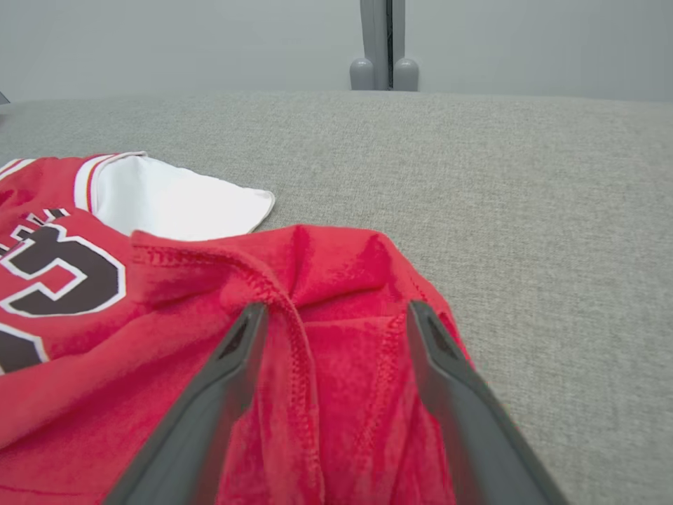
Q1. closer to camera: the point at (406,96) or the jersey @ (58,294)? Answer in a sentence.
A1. When the point at (406,96) and the jersey @ (58,294) are compared by distance to the camera, the closer is the jersey @ (58,294).

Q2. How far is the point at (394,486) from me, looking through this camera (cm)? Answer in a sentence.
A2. Looking through the camera, the point at (394,486) is about 10.0 cm away.

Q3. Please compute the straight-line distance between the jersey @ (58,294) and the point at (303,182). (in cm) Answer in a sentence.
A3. In the real scene, the jersey @ (58,294) and the point at (303,182) are separated by 13.4 cm, point to point.

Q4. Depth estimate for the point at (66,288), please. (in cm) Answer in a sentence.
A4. The camera sees the point at (66,288) at a depth of 13.5 cm.

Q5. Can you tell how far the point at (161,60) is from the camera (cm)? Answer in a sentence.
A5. The z-distance from the camera to the point at (161,60) is 65.5 cm.

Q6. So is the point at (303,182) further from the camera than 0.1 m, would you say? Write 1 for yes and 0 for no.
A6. 1

